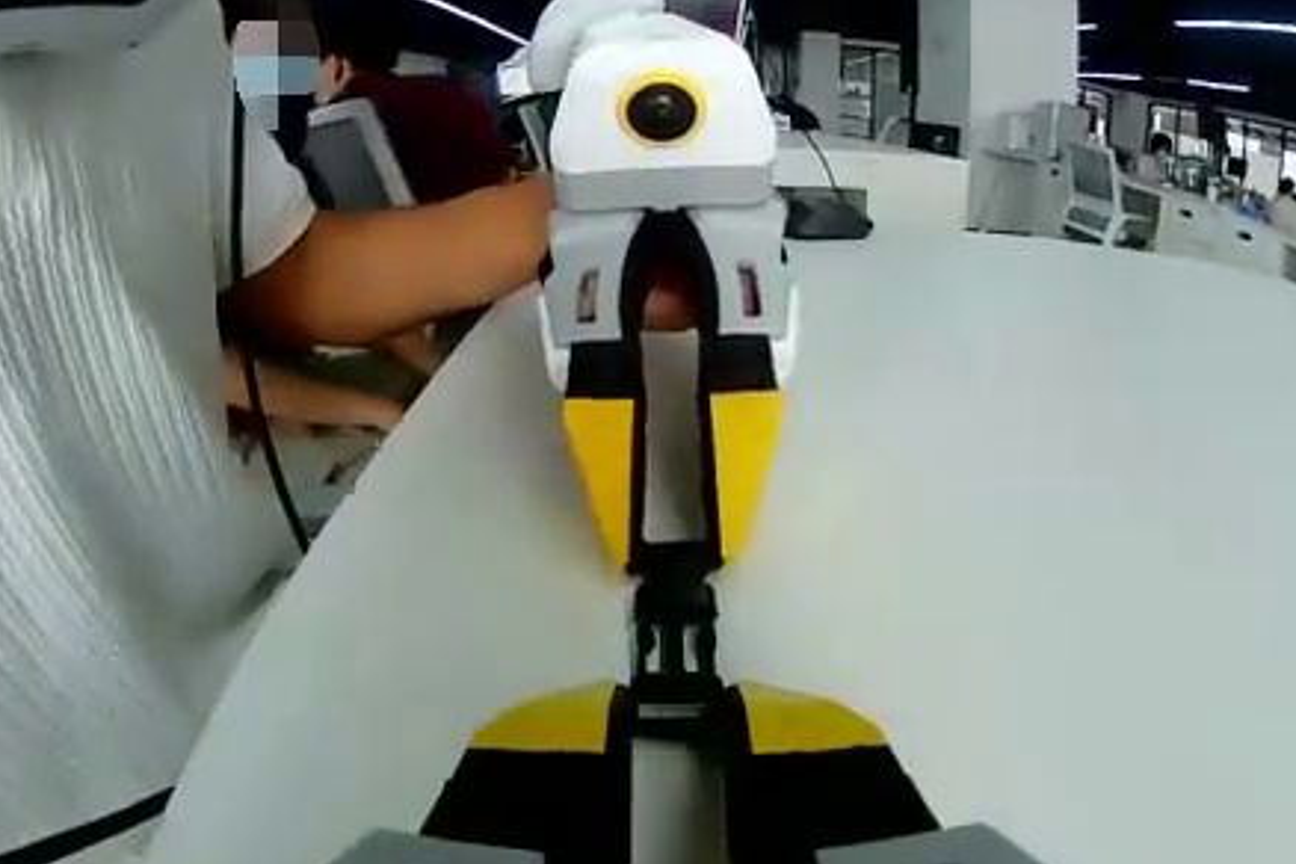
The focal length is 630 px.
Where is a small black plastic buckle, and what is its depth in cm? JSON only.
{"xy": [676, 682], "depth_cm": 13.3}
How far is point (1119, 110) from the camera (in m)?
4.177
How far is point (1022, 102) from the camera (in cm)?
374.6
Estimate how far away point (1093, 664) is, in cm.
13.0
